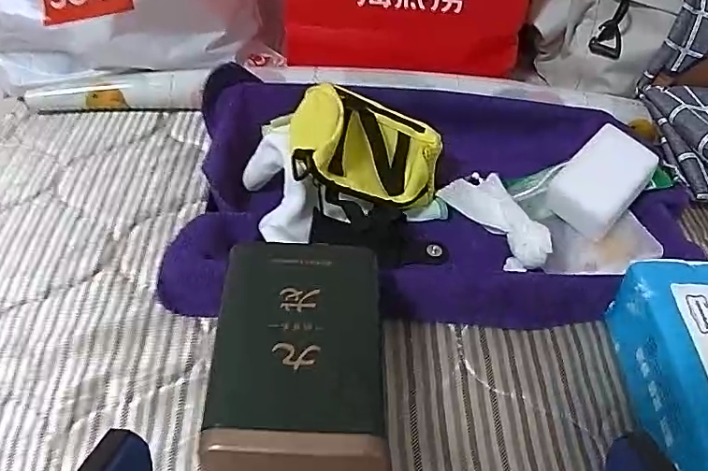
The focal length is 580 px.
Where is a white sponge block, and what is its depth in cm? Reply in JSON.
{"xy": [604, 174], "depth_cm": 37.7}
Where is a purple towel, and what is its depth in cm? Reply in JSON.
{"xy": [483, 295], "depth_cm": 33.4}
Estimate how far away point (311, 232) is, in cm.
36.5
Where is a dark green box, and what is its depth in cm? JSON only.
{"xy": [300, 375], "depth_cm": 24.5}
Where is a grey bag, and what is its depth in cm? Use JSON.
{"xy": [604, 20], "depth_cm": 50.1}
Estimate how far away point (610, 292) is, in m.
0.346
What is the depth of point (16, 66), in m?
0.440
